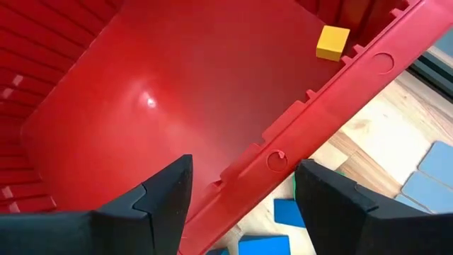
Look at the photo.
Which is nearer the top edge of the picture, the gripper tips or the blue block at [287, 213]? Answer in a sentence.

The gripper tips are closer to the top edge than the blue block at [287, 213].

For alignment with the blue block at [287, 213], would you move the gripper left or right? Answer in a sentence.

The side of the gripper that the blue block at [287, 213] is on is the right.

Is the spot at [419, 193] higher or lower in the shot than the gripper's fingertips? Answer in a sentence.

In the shot, the spot at [419, 193] appears lower than the gripper's fingertips.

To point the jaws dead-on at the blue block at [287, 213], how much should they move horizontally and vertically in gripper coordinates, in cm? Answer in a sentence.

To line the gripper up with the blue block at [287, 213] in its own frame, it should move 6.7 cm right and 14.9 cm down.

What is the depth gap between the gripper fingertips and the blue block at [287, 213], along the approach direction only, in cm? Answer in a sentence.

In the pointing direction, the distance still to close between the jaws and the blue block at [287, 213] is 13.8 cm.

